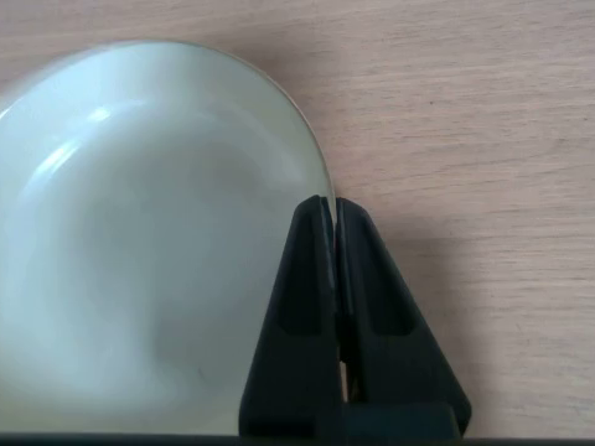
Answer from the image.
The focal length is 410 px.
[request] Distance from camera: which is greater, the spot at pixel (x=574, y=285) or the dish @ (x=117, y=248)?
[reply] The dish @ (x=117, y=248), I'd say.
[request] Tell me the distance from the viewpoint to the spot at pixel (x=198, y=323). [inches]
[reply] Looks like 5.9 inches.
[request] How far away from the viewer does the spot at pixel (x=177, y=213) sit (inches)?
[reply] It's about 6.2 inches away.
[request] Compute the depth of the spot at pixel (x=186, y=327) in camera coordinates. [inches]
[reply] I'd estimate 5.9 inches.
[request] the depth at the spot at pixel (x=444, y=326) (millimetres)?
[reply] Estimated at 123 millimetres.
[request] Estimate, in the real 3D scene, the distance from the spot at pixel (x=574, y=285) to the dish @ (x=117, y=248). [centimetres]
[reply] Around 15.9 centimetres.
